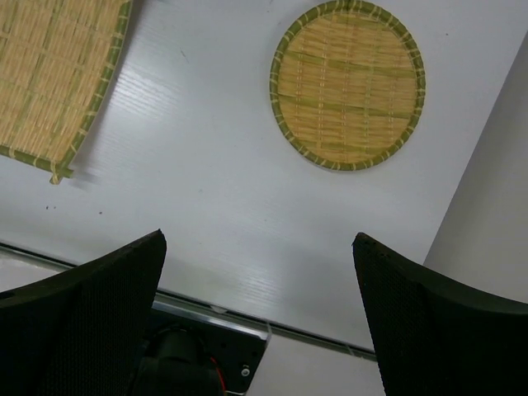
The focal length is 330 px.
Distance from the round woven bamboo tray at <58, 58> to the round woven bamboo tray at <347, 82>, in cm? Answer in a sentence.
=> From the round woven bamboo tray at <347, 82> to the round woven bamboo tray at <58, 58> it is 29.2 centimeters.
